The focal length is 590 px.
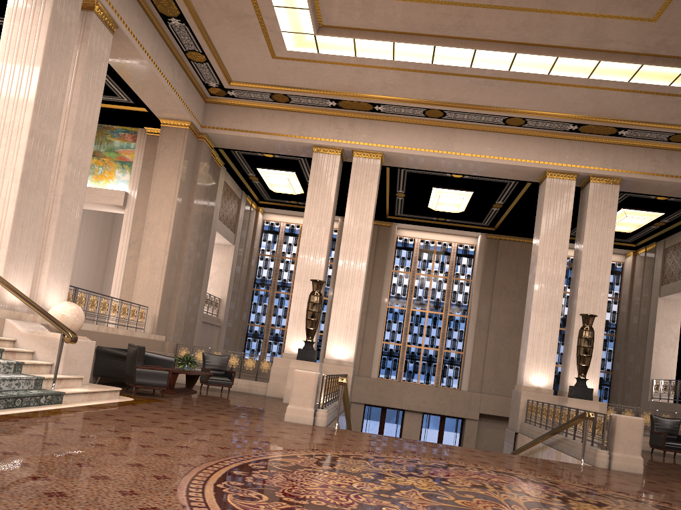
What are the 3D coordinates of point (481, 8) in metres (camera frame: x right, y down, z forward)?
(2.45, -4.25, 10.79)

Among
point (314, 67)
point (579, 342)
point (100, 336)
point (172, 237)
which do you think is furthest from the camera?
point (172, 237)

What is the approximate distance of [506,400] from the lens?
776 inches

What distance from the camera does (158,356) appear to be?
490 inches

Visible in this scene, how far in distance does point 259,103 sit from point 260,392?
7.22 meters

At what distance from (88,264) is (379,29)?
1461 centimetres

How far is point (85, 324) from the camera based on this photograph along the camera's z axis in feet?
34.9

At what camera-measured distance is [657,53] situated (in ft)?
37.2

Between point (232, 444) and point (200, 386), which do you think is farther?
point (200, 386)

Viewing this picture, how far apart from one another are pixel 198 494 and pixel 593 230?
1288cm

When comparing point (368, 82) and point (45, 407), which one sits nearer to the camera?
point (45, 407)

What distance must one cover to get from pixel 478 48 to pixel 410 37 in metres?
1.30

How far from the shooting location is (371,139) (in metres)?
15.0

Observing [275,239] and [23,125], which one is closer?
[23,125]

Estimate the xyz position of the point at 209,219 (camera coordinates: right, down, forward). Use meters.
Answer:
(-3.73, -1.00, 16.99)

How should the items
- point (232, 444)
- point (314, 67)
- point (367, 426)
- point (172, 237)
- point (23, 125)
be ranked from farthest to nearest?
point (367, 426) → point (172, 237) → point (314, 67) → point (23, 125) → point (232, 444)

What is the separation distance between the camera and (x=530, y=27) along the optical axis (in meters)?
11.1

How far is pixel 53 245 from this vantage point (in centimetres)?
955

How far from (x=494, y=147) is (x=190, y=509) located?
12965mm

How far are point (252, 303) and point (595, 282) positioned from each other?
40.7ft

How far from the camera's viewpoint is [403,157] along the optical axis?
1517 cm

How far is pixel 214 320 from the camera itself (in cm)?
1904

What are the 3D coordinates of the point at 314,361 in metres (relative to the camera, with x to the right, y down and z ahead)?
(-0.57, 2.33, 12.74)
